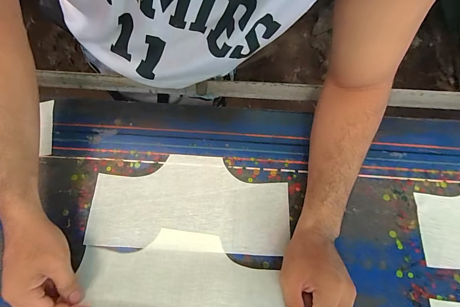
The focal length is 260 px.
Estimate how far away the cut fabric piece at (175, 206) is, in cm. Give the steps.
Endpoints: (91, 199), (288, 210)
Actual size ≈ 31.5 cm
Size in pixels = √((288 − 91)² + (210 − 199)²) = 197 px
Distance = focal length × actual size ÷ size in pixels = 260 × 31.5 ÷ 197 = 41.6 cm
